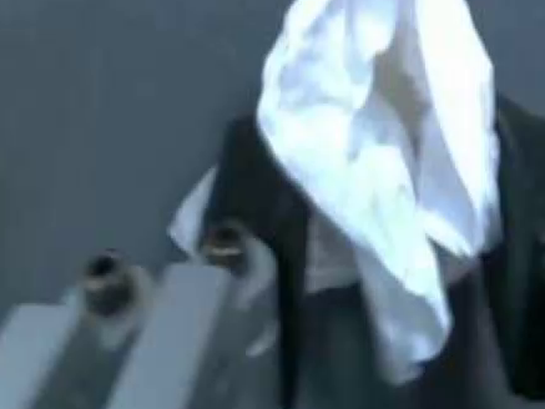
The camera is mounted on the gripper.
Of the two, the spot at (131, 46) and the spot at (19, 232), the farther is the spot at (131, 46).
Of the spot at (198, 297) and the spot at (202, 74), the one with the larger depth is the spot at (202, 74).
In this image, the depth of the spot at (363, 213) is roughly 0.097m.
